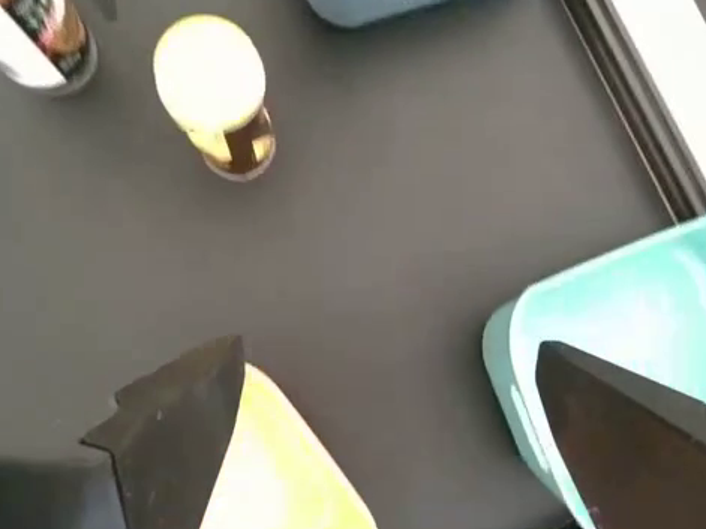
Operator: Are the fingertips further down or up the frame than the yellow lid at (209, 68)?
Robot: Down.
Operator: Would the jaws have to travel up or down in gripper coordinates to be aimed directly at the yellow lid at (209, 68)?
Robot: Up.
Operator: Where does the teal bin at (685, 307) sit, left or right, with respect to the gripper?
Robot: Right.
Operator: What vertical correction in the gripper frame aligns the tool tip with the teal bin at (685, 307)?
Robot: Down 8.9 cm.
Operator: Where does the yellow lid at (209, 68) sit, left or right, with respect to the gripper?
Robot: Left.
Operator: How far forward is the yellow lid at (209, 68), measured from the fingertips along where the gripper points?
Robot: 14.9 cm.
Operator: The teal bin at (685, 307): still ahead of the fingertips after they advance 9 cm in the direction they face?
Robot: Yes.
